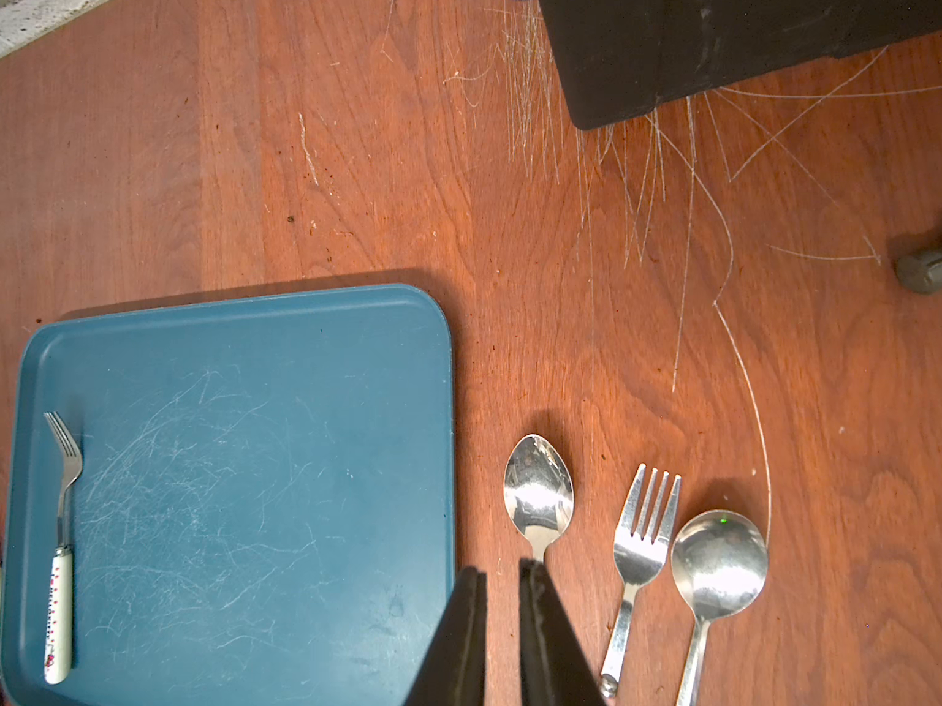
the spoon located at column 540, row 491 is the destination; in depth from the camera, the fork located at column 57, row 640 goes closer
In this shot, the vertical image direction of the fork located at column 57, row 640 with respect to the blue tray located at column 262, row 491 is down.
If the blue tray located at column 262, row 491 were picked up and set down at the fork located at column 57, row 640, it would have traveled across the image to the left.
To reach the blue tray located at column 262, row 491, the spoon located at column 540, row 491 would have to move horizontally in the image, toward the left.
